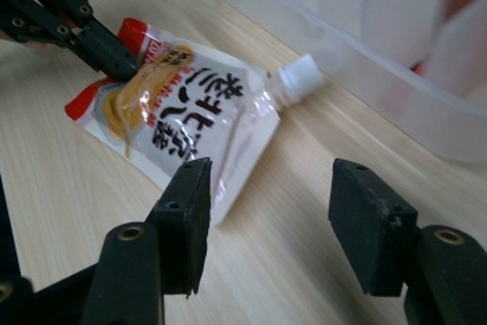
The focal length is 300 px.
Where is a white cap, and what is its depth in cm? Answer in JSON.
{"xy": [301, 77], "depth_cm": 15.4}
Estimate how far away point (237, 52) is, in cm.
20.0
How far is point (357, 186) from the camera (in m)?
0.082
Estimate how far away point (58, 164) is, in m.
0.215
